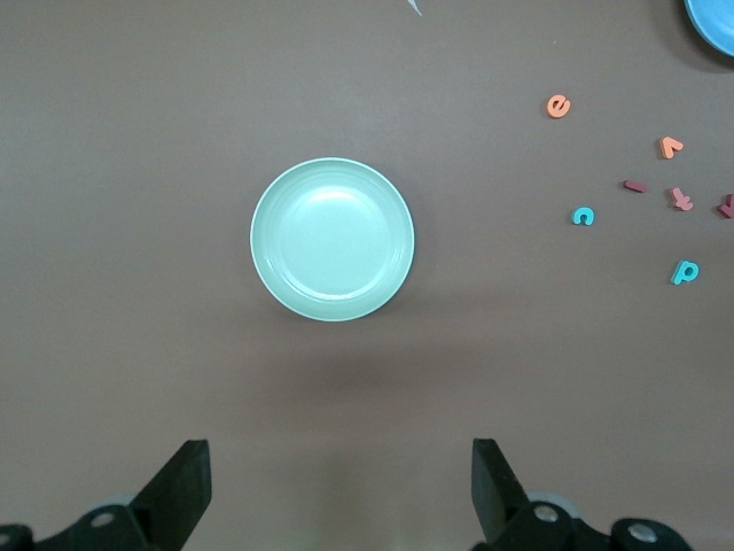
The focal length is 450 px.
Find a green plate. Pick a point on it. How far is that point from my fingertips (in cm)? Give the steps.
Where the fingertips would meet: at (342, 448), depth ≈ 16.4 cm
Green plate: at (333, 240), depth ≈ 55.2 cm
Ahead = object depth - fingertip depth = 55.2 - 16.4 = 38.8 cm
Right of the fingertips ≈ -3.6 cm
Down from the fingertips ≈ -11.2 cm
Distance = √(ahead² + right² + down²) = √(38.8² + (-3.6)² + (-11.2)²) = 40.5 cm
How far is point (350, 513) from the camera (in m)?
0.627
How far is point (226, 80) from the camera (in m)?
0.524
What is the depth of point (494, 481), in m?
0.121
